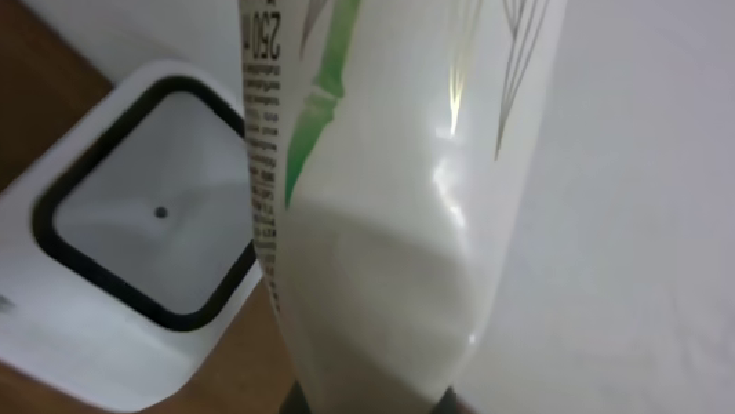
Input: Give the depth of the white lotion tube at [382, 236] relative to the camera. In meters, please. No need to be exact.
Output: 0.07m.
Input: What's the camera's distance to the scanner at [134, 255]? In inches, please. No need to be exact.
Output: 7in.
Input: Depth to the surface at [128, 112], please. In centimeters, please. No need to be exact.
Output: 17cm.
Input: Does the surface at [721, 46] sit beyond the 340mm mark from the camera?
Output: No.
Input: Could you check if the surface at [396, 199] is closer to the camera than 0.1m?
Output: Yes.
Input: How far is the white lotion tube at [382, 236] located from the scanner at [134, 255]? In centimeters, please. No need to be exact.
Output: 13cm.
